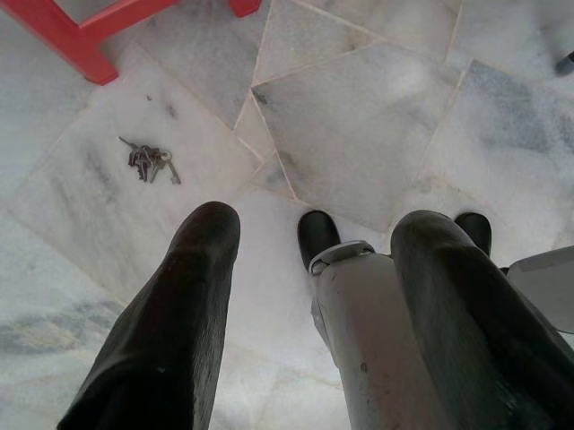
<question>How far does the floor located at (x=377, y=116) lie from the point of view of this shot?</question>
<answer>Roughly 63.4 centimeters.</answer>
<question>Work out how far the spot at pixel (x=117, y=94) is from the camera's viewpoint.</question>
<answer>I'd say 64.6 centimeters.</answer>
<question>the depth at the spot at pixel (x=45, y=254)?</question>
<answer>66.5 centimeters from the camera.</answer>
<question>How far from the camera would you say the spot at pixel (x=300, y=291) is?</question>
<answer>Estimated at 65.0 centimeters.</answer>
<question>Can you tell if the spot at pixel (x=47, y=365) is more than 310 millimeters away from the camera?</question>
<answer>yes</answer>
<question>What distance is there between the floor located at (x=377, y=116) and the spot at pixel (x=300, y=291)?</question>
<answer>I'd say 33.6 centimeters.</answer>
